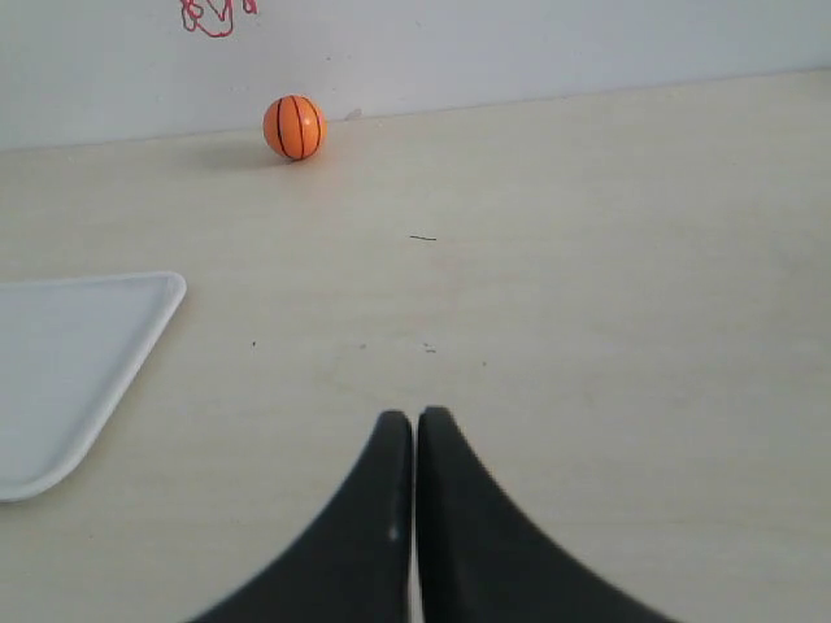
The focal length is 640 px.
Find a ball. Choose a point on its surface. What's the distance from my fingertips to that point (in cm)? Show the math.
Where the fingertips would meet: pixel (422, 464), depth: about 12.0 cm
Ball: pixel (295, 127), depth: about 60.8 cm
Forward = object depth - fingertip depth = 60.8 - 12.0 = 48.8 cm
Right of the fingertips: about -11.4 cm
Down from the fingertips: about -18.3 cm
Distance = sqrt(forward^2 + right^2 + down^2) = sqrt(48.8^2 + (-11.4)^2 + (-18.3)^2) = 53.4 cm
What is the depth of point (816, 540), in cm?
25.7
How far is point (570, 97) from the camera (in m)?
0.649
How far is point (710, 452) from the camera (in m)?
0.297
